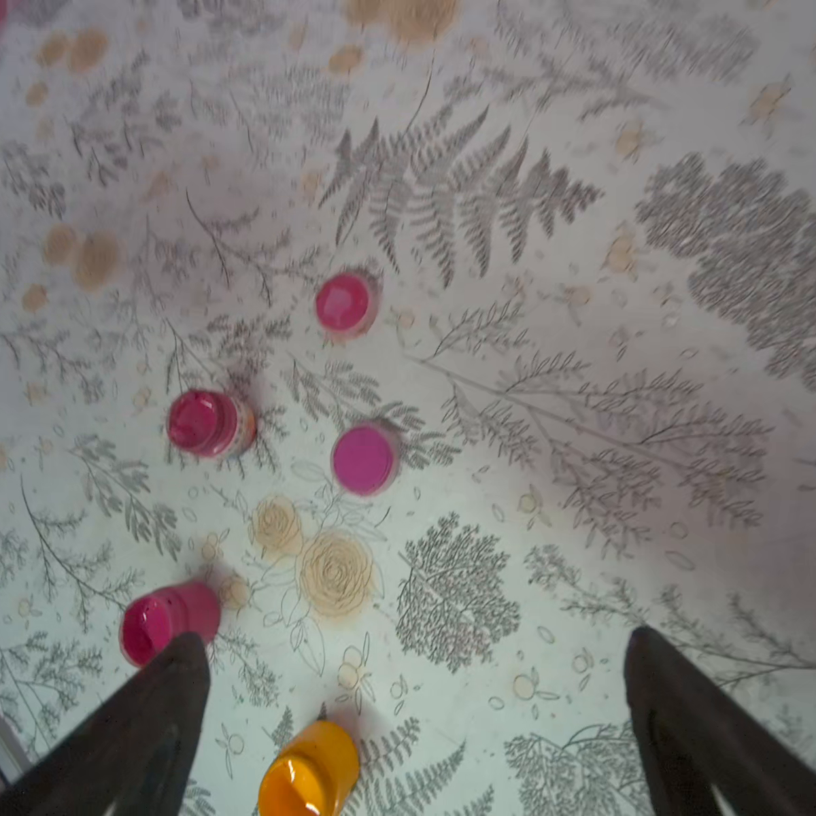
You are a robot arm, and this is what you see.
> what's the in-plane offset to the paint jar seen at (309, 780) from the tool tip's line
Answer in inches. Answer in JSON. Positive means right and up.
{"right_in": -1.6, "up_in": -4.6}
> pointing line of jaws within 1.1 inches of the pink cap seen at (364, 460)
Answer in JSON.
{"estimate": false}
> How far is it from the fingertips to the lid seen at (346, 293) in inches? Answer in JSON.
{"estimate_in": 7.3}
